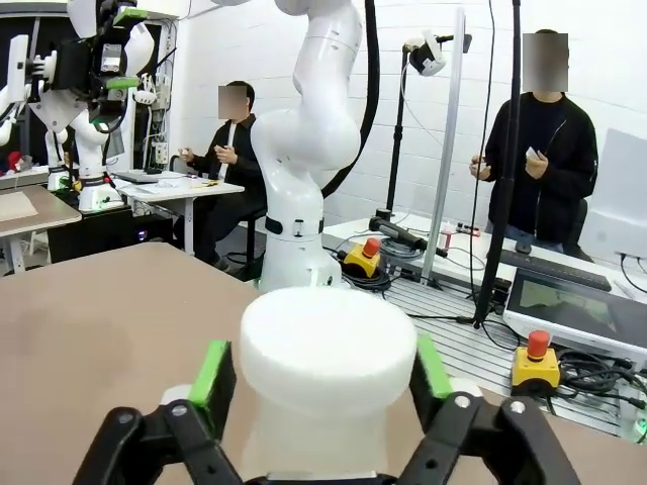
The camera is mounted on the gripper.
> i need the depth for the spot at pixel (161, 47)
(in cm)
387.4cm
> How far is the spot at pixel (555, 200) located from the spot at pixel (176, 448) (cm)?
148.1cm
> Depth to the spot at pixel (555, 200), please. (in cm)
120.6cm
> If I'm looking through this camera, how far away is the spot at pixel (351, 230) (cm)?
117.3cm
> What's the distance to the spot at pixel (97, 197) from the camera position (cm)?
136.9cm
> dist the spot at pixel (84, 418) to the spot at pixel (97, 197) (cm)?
142.0cm
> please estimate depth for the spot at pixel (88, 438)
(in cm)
21.8cm
